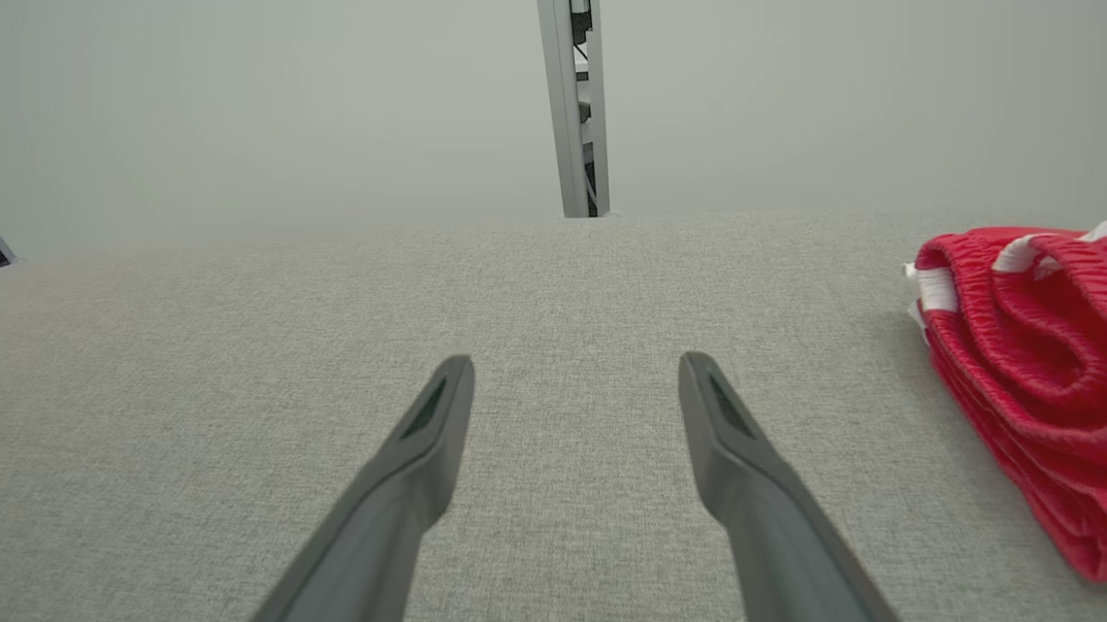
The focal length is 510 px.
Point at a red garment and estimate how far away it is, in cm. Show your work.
Position in the image: (1076, 326)
Edge pixels: (1072, 232), (1072, 564)
Apparent size = 564 - 232 = 332 px
Physical size ~ 11.5 cm
Distance = focal length * physical size / apparent size = 510 * 11.5 / 332 = 17.7 cm
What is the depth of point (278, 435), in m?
0.228
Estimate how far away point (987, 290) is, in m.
0.205
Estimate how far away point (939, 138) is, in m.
0.598
